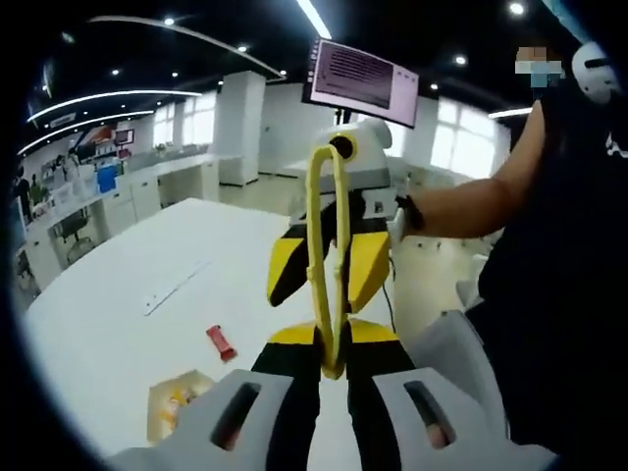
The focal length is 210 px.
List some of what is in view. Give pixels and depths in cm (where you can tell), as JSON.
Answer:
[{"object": "small red food packet", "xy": [221, 341], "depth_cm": 34.5}, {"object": "monitor", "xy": [363, 77], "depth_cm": 75.7}, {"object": "flat white strip", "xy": [172, 287], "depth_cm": 45.2}, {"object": "tan open container", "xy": [180, 403]}, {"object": "white table", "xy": [128, 324]}]

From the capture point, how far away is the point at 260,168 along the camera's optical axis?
493.7 cm

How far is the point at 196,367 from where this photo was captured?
0.28 m

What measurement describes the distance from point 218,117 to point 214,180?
6.656ft

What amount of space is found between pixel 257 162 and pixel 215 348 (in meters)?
4.67

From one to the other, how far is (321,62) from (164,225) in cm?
102.5

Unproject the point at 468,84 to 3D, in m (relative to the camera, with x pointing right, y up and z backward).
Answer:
(2.846, 3.007, -2.612)

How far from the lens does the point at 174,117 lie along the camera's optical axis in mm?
4074

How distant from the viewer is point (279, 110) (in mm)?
4323

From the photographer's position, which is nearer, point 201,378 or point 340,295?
point 340,295

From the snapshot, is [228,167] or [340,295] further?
[228,167]

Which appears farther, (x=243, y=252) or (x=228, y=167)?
(x=228, y=167)

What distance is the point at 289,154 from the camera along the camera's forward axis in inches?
183.57

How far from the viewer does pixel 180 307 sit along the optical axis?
0.40 meters

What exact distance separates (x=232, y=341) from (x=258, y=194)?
3583 millimetres

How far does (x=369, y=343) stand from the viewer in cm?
8.0

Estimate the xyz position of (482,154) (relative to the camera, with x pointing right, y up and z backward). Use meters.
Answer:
(3.635, 1.863, -3.603)

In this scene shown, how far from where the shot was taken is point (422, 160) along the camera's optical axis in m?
4.12
